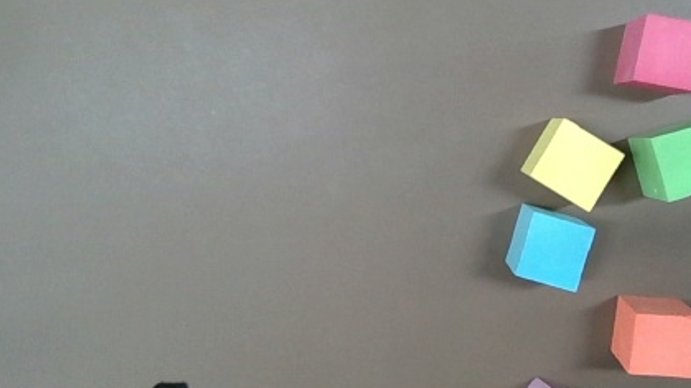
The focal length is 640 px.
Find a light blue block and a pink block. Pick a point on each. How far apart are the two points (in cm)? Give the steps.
Light blue block: pixel (550, 247), depth ≈ 57.5 cm
Pink block: pixel (663, 55), depth ≈ 55.7 cm
Offset across the image ≈ 19.6 cm
Depth offset = 57.5 - 55.7 = 1.8 cm
Total distance = √(offset across the image² + depth offset²) = √(19.6² + 1.8²) = 19.7 cm
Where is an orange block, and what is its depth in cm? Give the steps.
Pixel: (655, 339)
Edges: (654, 375), (659, 298)
Size in pixels = √((659 - 654)² + (375 - 298)²) = 77 px
Actual size ≈ 7.3 cm
Distance = focal length · actual size / size in pixels = 640 · 7.3 / 77 = 60.7 cm
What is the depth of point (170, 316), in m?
0.644
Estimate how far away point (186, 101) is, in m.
0.622
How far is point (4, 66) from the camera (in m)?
0.619
